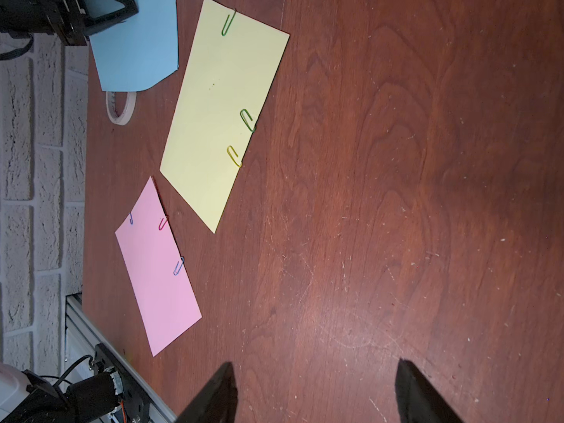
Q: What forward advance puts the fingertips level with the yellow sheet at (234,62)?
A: 259 millimeters
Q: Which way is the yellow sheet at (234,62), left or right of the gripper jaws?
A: left
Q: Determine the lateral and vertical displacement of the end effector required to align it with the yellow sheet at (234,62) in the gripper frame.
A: left by 92 millimeters / up by 111 millimeters
